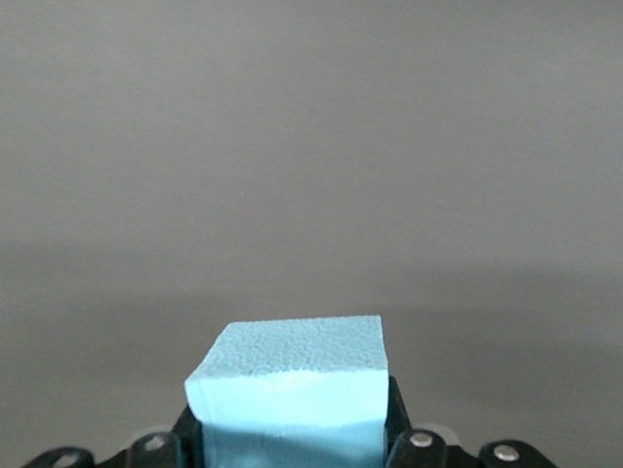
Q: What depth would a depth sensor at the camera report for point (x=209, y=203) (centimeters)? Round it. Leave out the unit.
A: 36
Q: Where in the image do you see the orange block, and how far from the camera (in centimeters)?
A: No orange block in view.
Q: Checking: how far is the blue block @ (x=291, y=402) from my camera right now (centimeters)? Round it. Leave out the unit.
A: 13
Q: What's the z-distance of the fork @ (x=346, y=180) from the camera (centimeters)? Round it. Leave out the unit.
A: Not in the image.
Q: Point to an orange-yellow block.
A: No orange-yellow block in this image.
